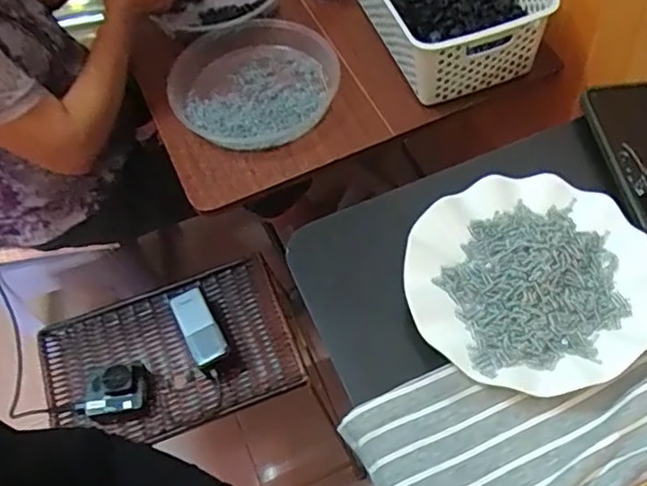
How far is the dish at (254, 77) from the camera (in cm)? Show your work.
Opposite edges: (167, 82), (340, 82)
True span ~ 24.8 cm
Span in pixels = 340 - 167 = 173 px
Focal length ~ 600 px
Distance = focal length * true span / span in pixels = 600 * 24.8 / 173 = 86.0 cm
